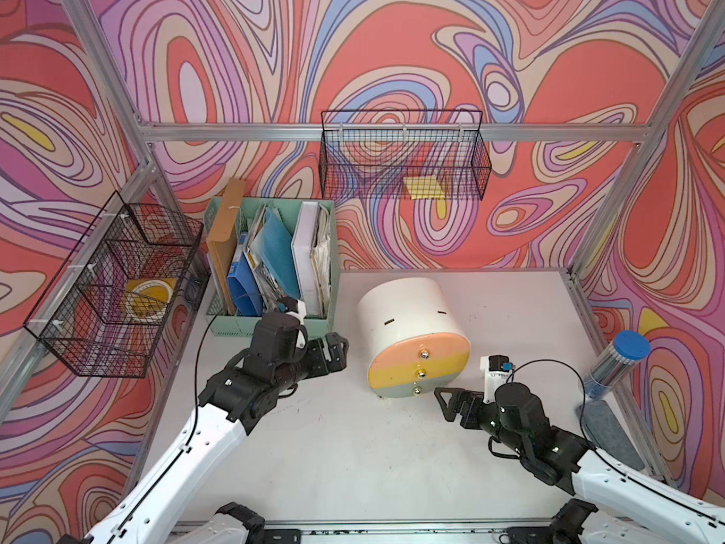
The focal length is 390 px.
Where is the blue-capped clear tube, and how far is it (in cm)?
(626, 349), 80.9 cm
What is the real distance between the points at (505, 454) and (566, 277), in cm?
77.8
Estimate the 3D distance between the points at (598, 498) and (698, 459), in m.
0.452
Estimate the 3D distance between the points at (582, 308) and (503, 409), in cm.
70.3
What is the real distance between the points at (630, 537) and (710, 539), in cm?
16.1
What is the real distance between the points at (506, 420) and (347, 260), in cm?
75.6
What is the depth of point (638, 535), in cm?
57.6
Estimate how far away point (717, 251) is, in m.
0.753
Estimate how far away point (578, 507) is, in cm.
67.1
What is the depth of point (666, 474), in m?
0.892
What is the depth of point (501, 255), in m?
1.234
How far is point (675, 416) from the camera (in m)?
0.868
